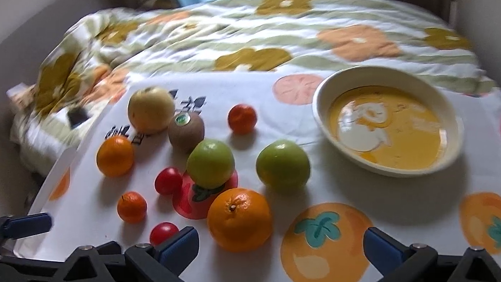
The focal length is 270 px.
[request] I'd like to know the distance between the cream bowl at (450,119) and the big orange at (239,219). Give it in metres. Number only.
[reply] 0.297
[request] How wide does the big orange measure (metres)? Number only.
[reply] 0.059
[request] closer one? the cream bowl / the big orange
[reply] big orange
